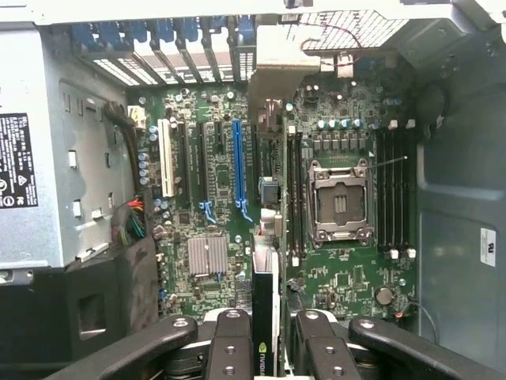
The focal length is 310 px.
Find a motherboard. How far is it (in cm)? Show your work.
Position in the image: (215, 176)
Edge pixels: (153, 217), (414, 185)
Size in the image = √((414 − 153)² + (217 − 185)²) = 263 px
Real size ≈ 30.7 cm
Depth = focal length × real size ÷ size in the image = 310 × 30.7 ÷ 263 = 36.2 cm
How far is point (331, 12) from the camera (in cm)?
21.4
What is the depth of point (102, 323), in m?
0.241
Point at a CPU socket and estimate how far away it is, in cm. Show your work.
Position in the image: (340, 203)
Edge pixels: (339, 168), (341, 240)
Size in the image = √((341 − 339)² + (240 − 168)²) = 72 px
Real size ≈ 8.4 cm
Depth = focal length × real size ÷ size in the image = 310 × 8.4 ÷ 72 = 36.2 cm
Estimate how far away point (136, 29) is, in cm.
23.0
